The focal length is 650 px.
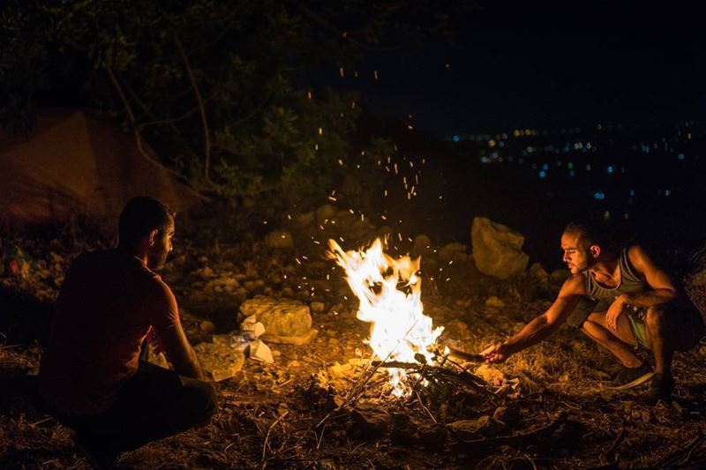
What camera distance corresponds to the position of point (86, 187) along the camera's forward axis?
8930 millimetres

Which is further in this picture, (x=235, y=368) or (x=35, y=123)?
(x=35, y=123)

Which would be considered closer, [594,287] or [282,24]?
[594,287]

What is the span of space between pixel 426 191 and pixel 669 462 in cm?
792

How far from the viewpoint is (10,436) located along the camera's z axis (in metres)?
3.89

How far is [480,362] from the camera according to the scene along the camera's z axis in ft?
16.8

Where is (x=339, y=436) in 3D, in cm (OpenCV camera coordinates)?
(-9, 130, 419)

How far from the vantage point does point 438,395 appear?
15.2ft

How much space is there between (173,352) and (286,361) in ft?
6.86

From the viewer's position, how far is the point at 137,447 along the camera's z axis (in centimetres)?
353

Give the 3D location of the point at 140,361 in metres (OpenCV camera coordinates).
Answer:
(-1.24, 0.74, 3.82)

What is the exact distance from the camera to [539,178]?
16.5m

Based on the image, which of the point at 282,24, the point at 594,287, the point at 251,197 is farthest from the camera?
the point at 251,197

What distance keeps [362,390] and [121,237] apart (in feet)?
6.96

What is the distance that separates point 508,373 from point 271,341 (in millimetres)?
2064

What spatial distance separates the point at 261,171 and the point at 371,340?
516cm

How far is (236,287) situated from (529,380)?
3.36 m

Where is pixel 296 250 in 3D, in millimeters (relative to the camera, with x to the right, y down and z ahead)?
(-722, 202, 8273)

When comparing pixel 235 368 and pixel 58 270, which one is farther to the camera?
pixel 58 270

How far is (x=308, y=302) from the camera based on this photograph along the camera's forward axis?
6.80 meters

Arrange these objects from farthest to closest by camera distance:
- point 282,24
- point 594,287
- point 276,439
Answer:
point 282,24 > point 594,287 > point 276,439

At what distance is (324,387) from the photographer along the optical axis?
15.9 ft

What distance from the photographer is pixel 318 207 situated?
32.9 feet
